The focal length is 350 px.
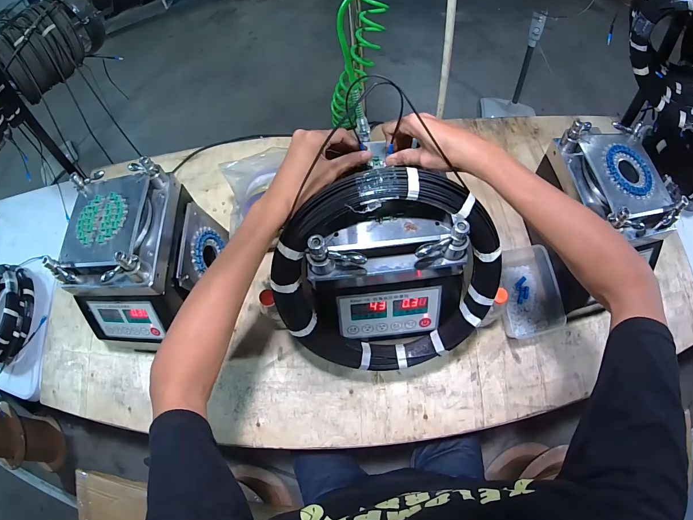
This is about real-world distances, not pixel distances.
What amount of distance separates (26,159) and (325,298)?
3.794 ft

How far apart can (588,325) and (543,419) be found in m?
0.656

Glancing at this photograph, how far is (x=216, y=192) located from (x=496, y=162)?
2.195ft

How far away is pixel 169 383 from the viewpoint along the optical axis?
1.054ft

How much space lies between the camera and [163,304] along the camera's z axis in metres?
0.520

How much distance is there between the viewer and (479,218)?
42.5cm

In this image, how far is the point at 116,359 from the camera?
64.8 centimetres

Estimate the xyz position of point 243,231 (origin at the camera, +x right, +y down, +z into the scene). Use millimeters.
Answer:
(-118, -32, 388)

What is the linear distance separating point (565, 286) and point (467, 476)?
40.0cm

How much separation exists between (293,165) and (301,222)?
68mm

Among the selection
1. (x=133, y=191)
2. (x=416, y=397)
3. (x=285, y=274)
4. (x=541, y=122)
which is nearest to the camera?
(x=285, y=274)

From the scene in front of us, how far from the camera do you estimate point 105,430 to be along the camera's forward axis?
1.210m

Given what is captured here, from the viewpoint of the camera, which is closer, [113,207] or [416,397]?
[113,207]

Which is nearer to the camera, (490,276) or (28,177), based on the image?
(490,276)

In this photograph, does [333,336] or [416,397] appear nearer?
[333,336]

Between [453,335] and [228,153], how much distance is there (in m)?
0.710

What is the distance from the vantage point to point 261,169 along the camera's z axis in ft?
2.113

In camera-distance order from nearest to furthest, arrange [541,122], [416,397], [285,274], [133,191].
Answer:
1. [285,274]
2. [133,191]
3. [416,397]
4. [541,122]

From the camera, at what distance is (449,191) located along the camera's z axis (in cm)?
40.1

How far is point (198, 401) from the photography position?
0.336 m

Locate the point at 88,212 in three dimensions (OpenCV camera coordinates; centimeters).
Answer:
(-43.5, -6.7, 47.4)

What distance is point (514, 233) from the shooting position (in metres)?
0.709

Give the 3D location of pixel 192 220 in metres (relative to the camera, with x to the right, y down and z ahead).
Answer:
(-0.284, -0.069, 0.604)
